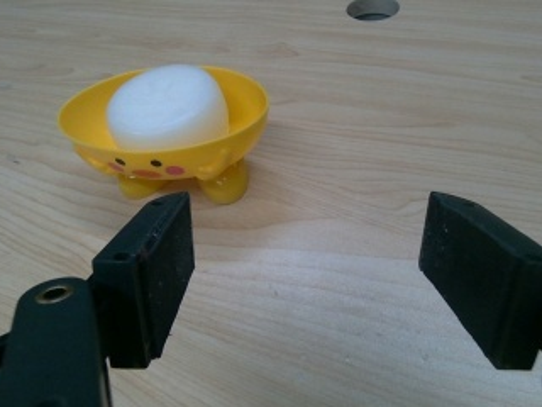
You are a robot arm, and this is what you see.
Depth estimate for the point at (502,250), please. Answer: 7.4 centimeters or so.
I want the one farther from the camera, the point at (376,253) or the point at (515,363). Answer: The point at (376,253) is deeper.
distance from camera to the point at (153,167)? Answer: 19.2 centimeters from the camera.
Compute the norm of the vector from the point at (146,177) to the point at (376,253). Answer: ~13.2 centimeters
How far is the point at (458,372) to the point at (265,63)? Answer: Around 26.8 centimeters, point to point.
